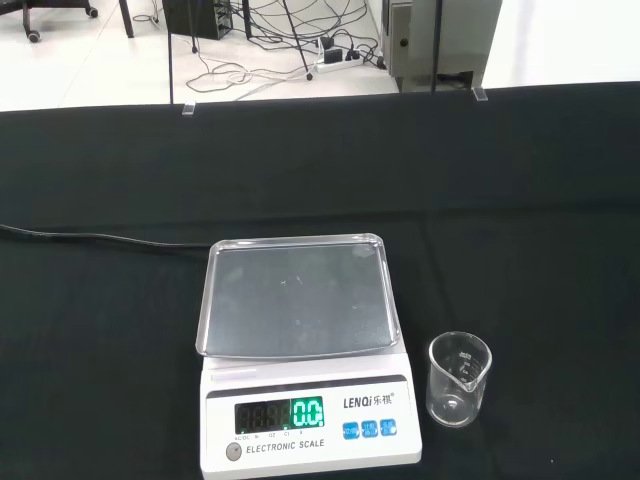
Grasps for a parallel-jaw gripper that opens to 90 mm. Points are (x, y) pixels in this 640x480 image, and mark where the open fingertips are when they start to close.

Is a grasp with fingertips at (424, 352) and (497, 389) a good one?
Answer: Yes

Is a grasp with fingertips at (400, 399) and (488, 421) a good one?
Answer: No

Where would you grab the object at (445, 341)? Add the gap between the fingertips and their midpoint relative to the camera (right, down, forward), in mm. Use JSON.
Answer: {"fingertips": [[415, 363], [499, 384]], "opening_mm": 74, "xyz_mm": [119, 119, 546]}

